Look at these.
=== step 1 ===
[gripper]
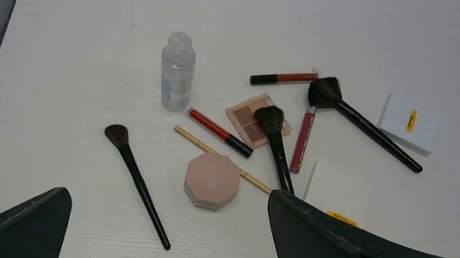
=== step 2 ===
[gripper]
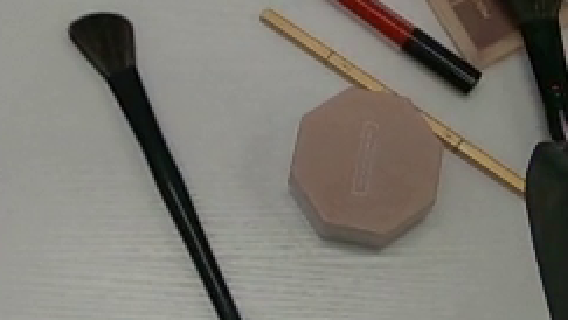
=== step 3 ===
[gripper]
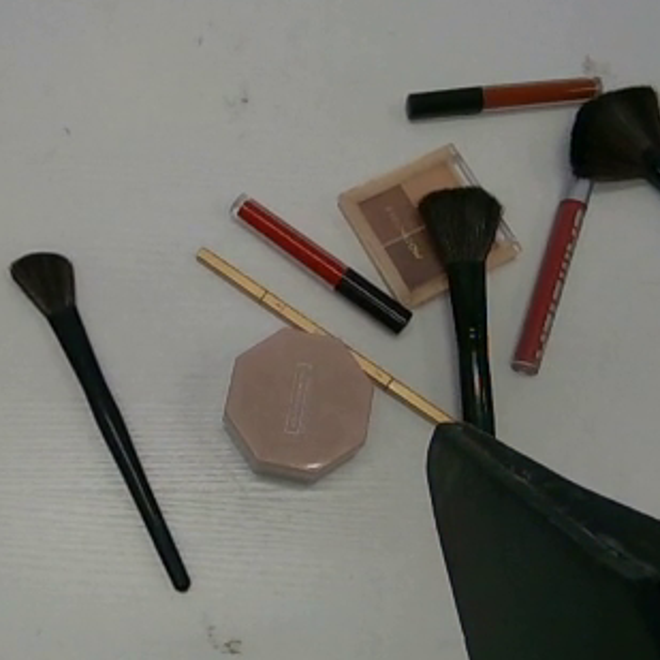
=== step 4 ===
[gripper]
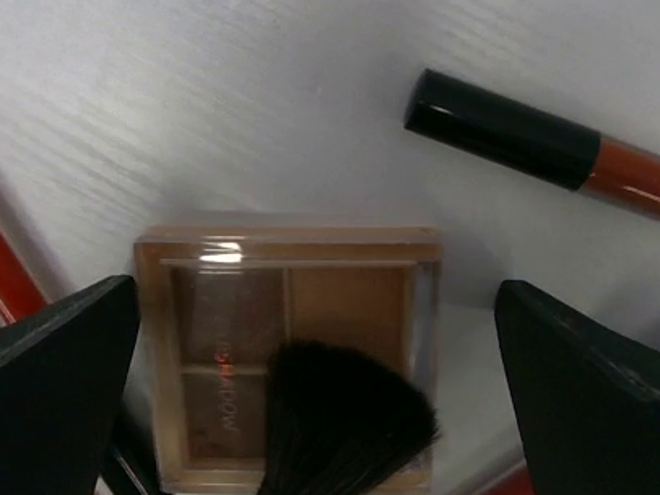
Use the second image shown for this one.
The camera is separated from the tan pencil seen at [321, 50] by seventeen inches.
